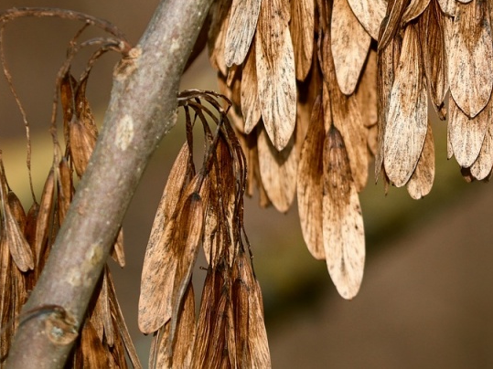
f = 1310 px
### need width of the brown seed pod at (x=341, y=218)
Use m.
0.007 m

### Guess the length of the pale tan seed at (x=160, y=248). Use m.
0.037 m

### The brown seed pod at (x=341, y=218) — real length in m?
0.034 m

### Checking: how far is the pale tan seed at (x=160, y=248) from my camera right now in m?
0.252 m

